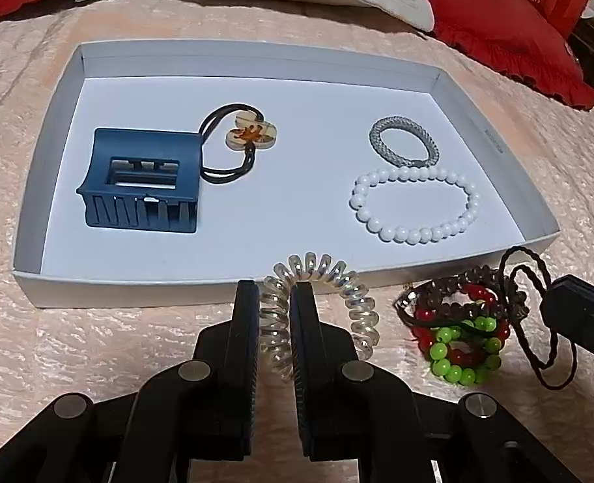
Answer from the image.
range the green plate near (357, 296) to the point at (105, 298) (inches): Not in the image
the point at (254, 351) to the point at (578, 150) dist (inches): 19.9
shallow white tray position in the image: (494, 139)
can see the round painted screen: No
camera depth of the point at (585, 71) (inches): 35.9
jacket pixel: No jacket in this image
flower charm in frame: Yes
